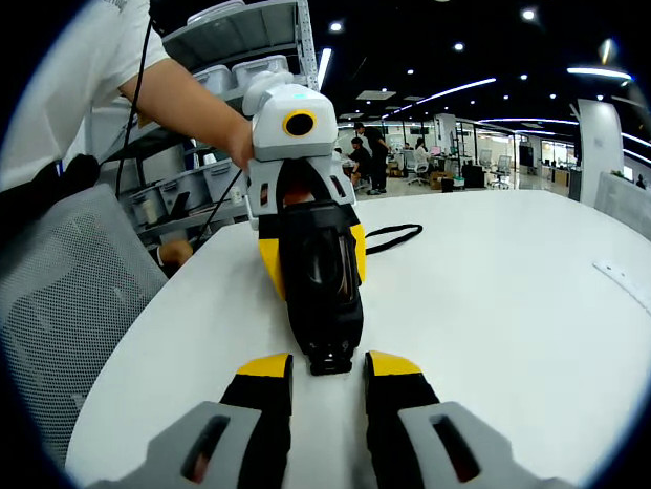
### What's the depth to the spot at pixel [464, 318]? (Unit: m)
Roughly 0.133 m from the viewpoint.

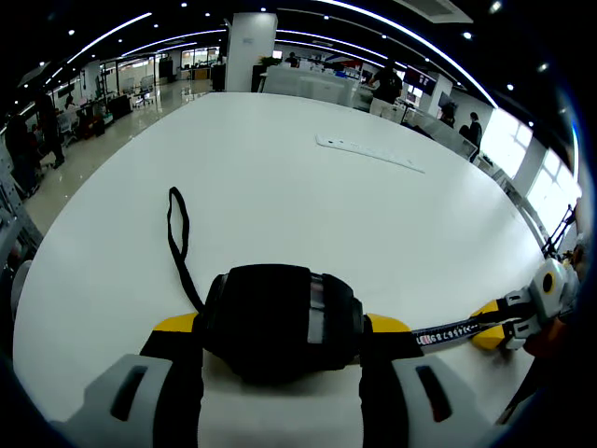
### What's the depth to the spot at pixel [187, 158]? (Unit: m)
Roughly 0.279 m from the viewpoint.

